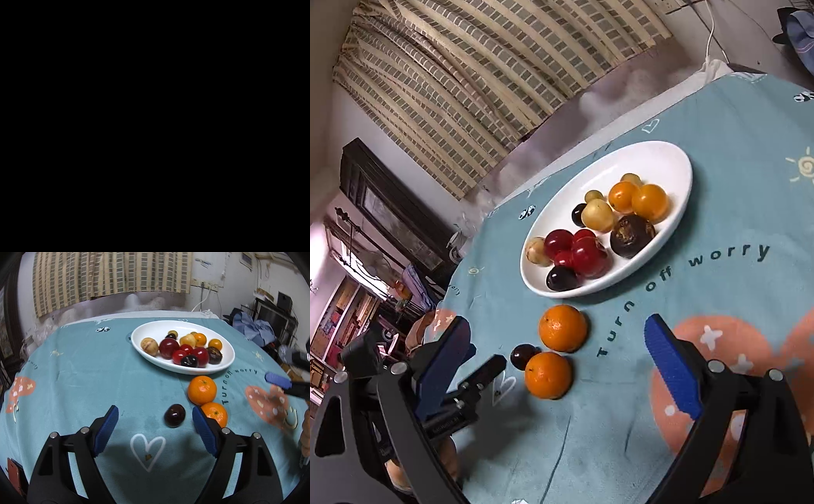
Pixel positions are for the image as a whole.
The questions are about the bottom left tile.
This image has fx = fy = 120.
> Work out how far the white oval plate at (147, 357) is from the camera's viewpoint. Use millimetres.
204 millimetres
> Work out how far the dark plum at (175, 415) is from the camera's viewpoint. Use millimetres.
135 millimetres
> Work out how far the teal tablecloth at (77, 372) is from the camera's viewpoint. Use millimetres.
211 millimetres
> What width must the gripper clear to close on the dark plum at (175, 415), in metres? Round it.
0.03 metres
